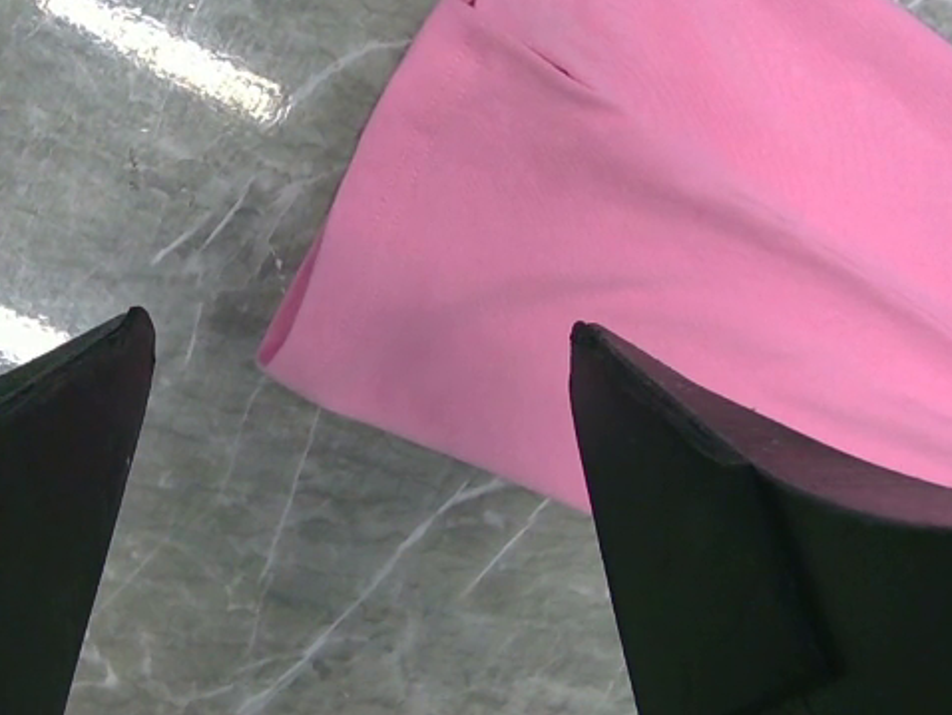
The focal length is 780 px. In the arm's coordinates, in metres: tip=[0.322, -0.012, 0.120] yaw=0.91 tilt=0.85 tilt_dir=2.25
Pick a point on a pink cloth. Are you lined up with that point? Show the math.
Pink cloth: at (660, 128)
Spot straight below the gripper: (293, 282)
Gap right in the picture ≈ 0.131 m
Gap up in the picture ≈ 0.053 m
Picture right, in the arm's axes = (cos(yaw), sin(yaw)) = (cos(0.91), sin(0.91)) = (0.614, 0.790)
Picture up, in the arm's axes = (-sin(yaw), cos(yaw)) = (-0.790, 0.614)
Move = gap right × picture right + gap up × picture up = 0.131 × (0.614, 0.790) + 0.053 × (-0.790, 0.614) = (0.039, 0.136) m
Target = tip + move = (0.322, -0.012) + (0.039, 0.136) = (0.361, 0.124) m
Distance to move = √(0.039² + 0.136²) = 0.141 m
Lined up (within 0.02 m)? 0.141 ≥ 0.02, so no
